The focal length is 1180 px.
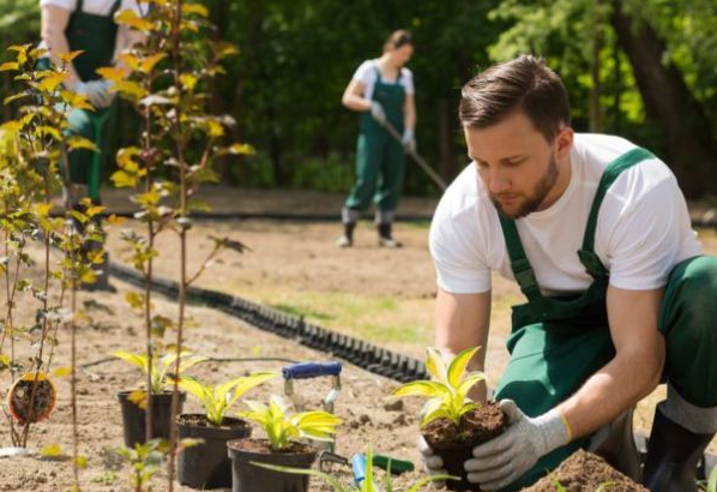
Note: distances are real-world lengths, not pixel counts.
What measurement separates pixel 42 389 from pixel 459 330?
124 centimetres

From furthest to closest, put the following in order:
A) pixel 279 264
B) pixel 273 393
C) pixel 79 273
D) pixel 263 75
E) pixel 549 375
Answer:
pixel 263 75
pixel 279 264
pixel 273 393
pixel 549 375
pixel 79 273

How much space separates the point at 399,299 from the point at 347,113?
15.1m

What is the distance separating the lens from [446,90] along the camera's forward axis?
21.3 m

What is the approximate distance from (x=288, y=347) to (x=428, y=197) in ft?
47.8

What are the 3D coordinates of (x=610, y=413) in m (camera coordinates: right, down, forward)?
(0.65, 0.43, 3.04)

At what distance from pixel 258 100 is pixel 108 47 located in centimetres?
1559

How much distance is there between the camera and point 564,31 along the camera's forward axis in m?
14.8

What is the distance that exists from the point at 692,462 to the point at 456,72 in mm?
18581

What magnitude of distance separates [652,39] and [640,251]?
1521cm

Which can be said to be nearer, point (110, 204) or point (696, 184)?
point (110, 204)

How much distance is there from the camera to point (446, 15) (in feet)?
71.9

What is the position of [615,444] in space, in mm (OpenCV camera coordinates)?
(725, 559, 3337)

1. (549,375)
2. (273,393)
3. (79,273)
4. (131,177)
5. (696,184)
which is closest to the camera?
(131,177)

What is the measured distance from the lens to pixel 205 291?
7663 millimetres

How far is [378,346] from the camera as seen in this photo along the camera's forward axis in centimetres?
592

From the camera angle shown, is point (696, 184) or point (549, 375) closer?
point (549, 375)

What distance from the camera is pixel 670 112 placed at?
18.2 meters

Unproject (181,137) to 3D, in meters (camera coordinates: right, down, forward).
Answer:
(-0.32, -0.19, 2.11)

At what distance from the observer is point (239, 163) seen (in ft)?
71.0

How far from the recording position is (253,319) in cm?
666

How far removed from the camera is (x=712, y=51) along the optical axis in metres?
15.1

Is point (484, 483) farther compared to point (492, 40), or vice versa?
point (492, 40)
